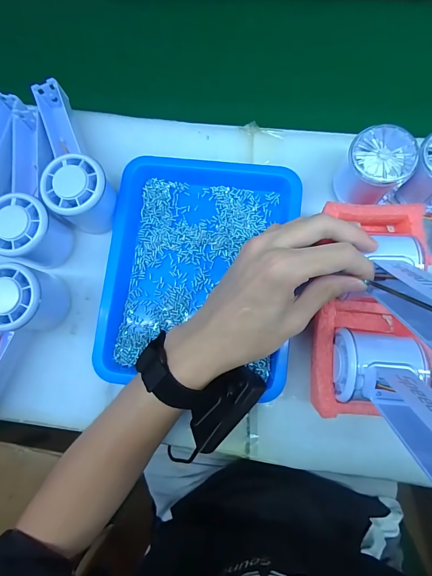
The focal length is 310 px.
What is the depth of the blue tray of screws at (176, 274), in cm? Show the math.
Endpoints: (290, 170), (260, 403)
Actual size ≈ 22.7 cm
Size in the image = √((290 − 260)² + (403 − 170)²) = 235 px
Distance from the camera = focal length × actual size ÷ size in the image = 310 × 22.7 ÷ 235 = 29.9 cm
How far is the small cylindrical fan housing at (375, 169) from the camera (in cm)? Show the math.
Endpoints: (339, 169), (414, 169)
Actual size ≈ 7.0 cm
Size in the image = 414 − 339 = 75 px
Distance from the camera = focal length × actual size ÷ size in the image = 310 × 7.0 ÷ 75 = 28.9 cm
